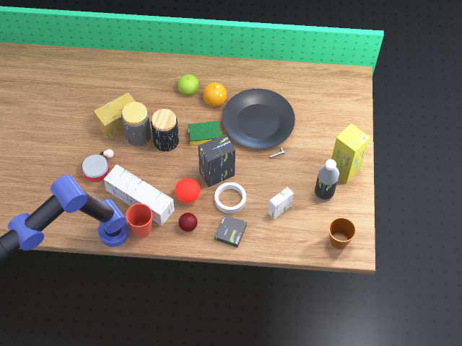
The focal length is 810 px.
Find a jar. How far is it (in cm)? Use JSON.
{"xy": [136, 123], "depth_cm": 246.1}
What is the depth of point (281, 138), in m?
2.575
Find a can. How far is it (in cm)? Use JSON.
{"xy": [95, 168], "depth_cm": 249.1}
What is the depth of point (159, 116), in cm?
247.1
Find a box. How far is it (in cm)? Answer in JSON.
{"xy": [349, 152], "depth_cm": 237.0}
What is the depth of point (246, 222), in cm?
241.8
